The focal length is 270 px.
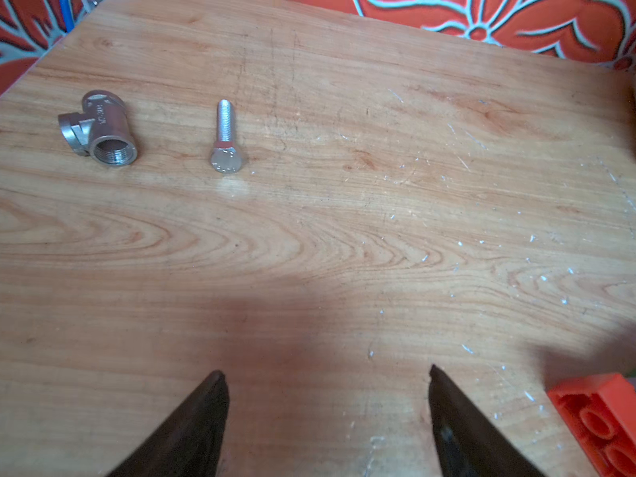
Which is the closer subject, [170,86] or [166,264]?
[166,264]

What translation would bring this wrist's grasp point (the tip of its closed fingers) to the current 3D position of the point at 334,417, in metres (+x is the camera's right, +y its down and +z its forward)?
(0.006, 0.036, 0.040)

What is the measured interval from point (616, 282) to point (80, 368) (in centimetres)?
34.3

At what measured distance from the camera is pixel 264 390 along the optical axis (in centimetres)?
13.8

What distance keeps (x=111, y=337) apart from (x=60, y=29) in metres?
0.361

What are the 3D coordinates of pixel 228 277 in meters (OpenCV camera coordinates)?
(-0.053, 0.021, 0.162)

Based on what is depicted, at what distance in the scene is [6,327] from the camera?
13.9 cm

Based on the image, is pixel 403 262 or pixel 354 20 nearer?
pixel 403 262

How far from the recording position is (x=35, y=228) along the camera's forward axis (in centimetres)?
16.3

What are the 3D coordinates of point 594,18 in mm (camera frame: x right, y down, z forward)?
(370, -275, 340)

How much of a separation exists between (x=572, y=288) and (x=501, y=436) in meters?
0.180

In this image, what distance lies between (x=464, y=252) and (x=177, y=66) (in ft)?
0.956

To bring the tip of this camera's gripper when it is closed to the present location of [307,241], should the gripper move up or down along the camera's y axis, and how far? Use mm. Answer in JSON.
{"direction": "up", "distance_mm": 47}

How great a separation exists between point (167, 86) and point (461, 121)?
27.6 centimetres

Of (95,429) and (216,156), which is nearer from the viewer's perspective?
(95,429)

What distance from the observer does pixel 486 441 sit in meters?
0.065

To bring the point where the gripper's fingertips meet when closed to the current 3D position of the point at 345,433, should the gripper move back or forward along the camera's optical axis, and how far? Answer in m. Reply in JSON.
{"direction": "forward", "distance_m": 0.037}

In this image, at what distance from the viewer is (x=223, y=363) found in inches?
5.57

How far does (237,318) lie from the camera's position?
0.498 feet

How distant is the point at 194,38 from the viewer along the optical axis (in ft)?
0.896

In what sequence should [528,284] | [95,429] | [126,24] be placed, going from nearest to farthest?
[95,429], [528,284], [126,24]

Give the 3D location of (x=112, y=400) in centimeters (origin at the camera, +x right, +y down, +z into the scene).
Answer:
(-9.7, 7.1, 13.0)

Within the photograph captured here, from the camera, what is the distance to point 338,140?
0.742ft

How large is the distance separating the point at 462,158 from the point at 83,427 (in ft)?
0.978

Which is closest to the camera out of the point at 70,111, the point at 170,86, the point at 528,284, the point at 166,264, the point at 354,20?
the point at 166,264

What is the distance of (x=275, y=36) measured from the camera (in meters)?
0.294

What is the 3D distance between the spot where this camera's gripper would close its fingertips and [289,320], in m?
0.061
